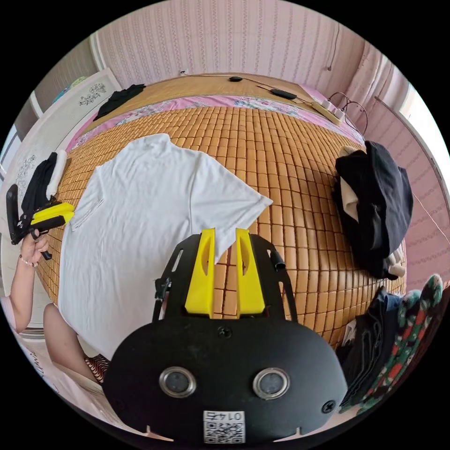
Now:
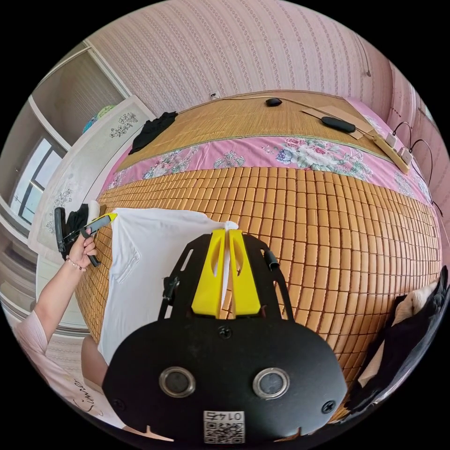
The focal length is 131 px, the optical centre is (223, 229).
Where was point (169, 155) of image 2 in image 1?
[142, 108]
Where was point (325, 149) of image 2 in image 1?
[268, 103]
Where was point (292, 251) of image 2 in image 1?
[245, 136]
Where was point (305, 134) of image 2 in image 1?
[255, 96]
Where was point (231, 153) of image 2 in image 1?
[199, 102]
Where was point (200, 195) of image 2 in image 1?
[175, 120]
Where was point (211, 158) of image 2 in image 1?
[183, 105]
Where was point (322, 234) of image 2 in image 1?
[264, 131]
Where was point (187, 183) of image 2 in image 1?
[163, 116]
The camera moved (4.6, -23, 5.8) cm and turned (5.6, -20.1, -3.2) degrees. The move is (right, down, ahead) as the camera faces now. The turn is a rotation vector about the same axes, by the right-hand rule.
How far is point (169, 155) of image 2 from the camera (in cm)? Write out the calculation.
Same point in image 1: (142, 108)
Lens distortion: too large to triangulate
Estimated depth ~ 50.1 cm
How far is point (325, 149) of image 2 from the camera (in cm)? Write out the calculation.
Same point in image 1: (268, 103)
Lens distortion: too large to triangulate
Estimated depth ~ 25.2 cm
